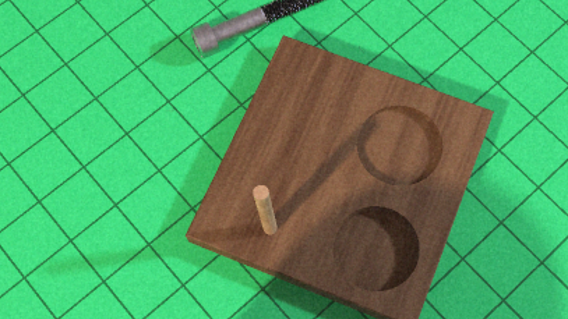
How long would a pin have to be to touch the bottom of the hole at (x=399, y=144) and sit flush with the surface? Roughly 3 mm
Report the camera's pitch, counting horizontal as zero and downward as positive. Roughly 70 degrees
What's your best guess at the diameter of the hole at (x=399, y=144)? Roughly 30 mm
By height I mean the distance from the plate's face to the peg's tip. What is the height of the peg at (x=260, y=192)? Roughly 39 mm
